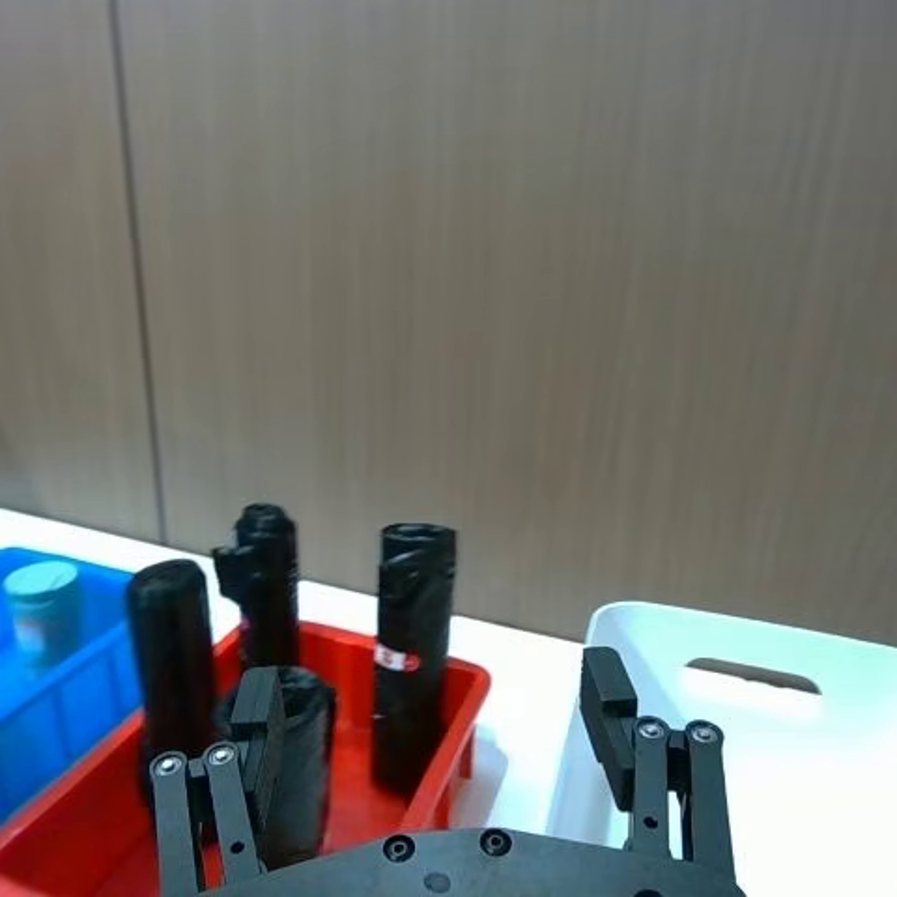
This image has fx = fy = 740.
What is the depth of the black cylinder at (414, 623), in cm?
45.2
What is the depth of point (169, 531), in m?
0.752
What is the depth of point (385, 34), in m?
0.526
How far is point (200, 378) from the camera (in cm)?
68.1
